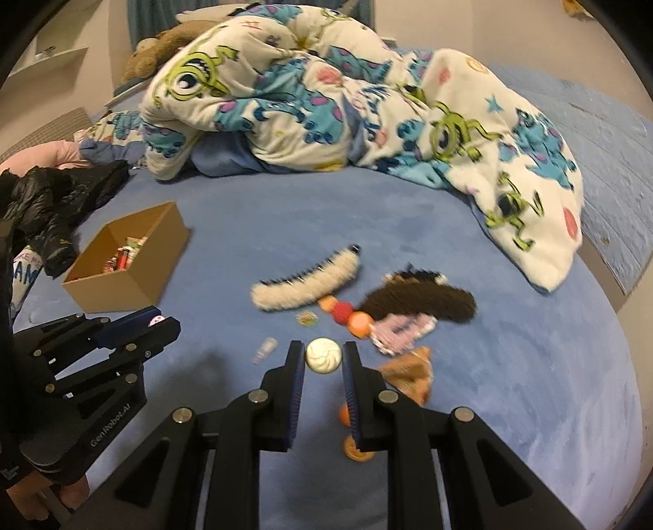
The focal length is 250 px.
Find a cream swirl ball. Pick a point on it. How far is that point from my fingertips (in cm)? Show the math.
Where the fingertips would meet: pixel (323, 350), depth ≈ 12.9 cm
Cream swirl ball: pixel (323, 355), depth ≈ 11.7 cm
Forward = object depth - fingertip depth = 11.7 - 12.9 = -1.2 cm
Right of the fingertips ≈ 0.0 cm
Down from the fingertips ≈ -0.1 cm
Total distance = √(forward² + right² + down²) = √((-1.2)² + 0.0² + (-0.1)²) = 1.2 cm
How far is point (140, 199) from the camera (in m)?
0.621
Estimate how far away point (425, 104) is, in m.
0.493
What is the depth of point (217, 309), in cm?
29.2
